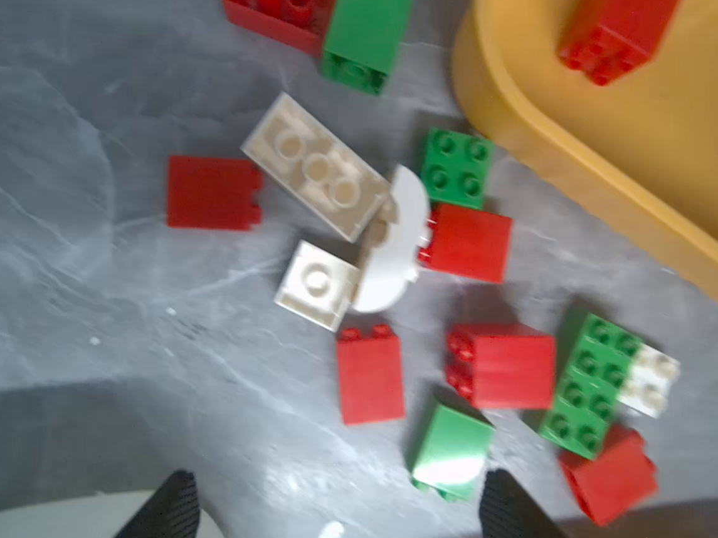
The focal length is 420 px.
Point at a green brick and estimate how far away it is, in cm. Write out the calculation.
Location: (370, 18)
Edges: (332, 16), (403, 37)
Size in pixels = sqrt((403 - 332)^2 + (37 - 16)^2) = 74 px
Physical size: about 3.2 cm
Depth = focal length * physical size / size in pixels = 420 * 3.2 / 74 = 18.2 cm
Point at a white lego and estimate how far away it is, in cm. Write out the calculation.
Location: (295, 148)
Edges: (261, 119), (372, 215)
Size in pixels = sqrt((372 - 261)^2 + (215 - 119)^2) = 147 px
Physical size: about 6.5 cm
Depth = focal length * physical size / size in pixels = 420 * 6.5 / 147 = 18.6 cm
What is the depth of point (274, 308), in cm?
21.6
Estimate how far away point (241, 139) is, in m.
0.21
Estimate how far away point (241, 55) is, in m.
0.21
